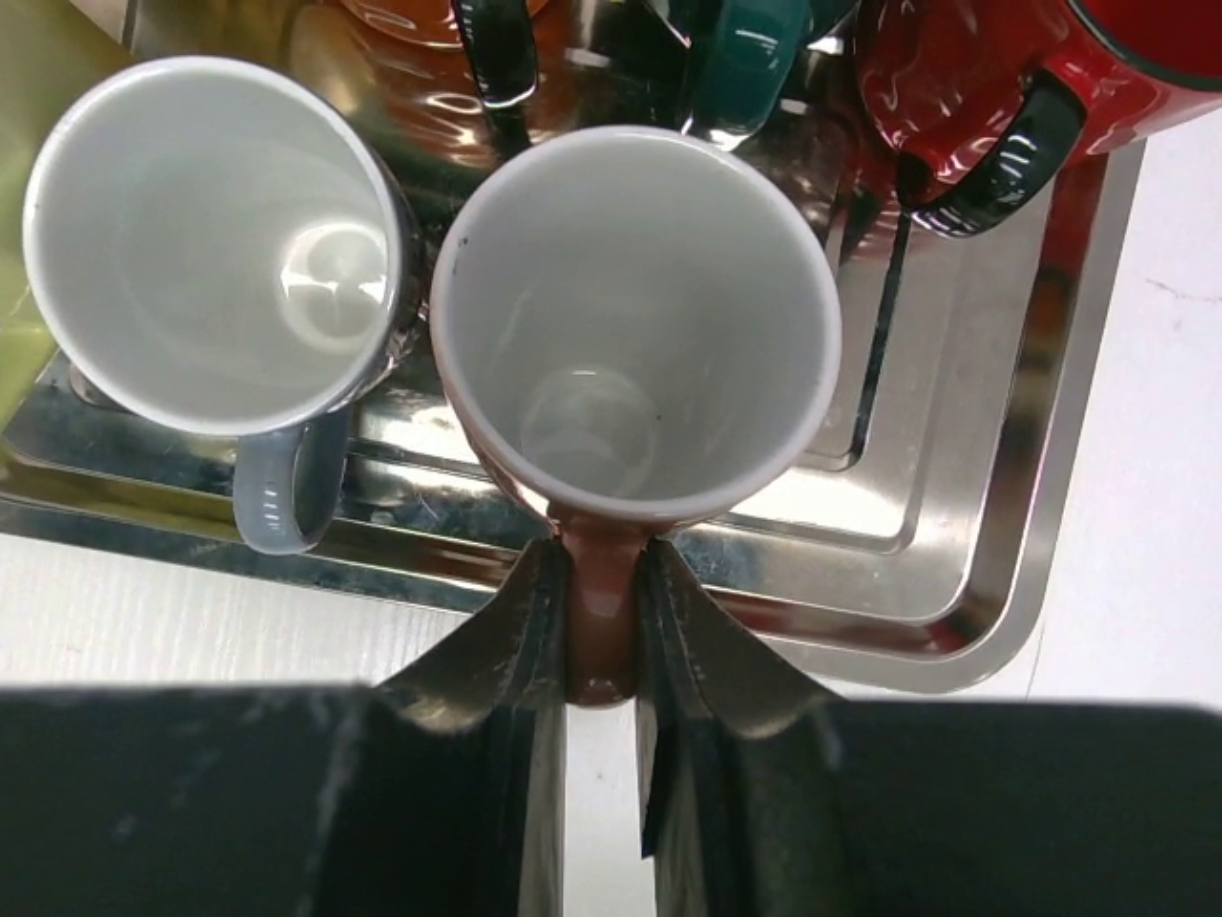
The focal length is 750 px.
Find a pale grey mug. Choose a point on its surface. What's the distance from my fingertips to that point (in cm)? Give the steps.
Where the fingertips would meet: at (606, 556), depth ≈ 14.9 cm
Pale grey mug: at (222, 247), depth ≈ 17.9 cm
Forward = object depth − fingertip depth = 17.9 − 14.9 = 3.0 cm
Right of the fingertips ≈ -9.3 cm
Down from the fingertips ≈ -7.1 cm
Total distance = √(forward² + right² + down²) = √(3.0² + (-9.3)² + (-7.1)²) = 12.1 cm
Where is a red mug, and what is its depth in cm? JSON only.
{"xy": [990, 94], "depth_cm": 17.4}
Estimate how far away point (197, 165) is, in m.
0.154
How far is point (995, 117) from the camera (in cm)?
17.7
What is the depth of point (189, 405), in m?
0.145
